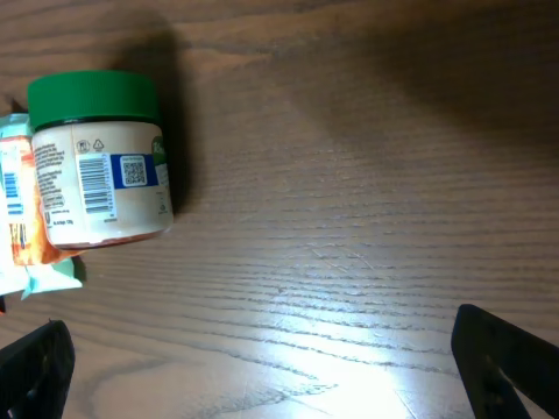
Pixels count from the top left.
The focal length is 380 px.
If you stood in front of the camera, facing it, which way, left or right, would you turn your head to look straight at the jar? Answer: Right.
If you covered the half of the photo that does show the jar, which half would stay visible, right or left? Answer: Right.
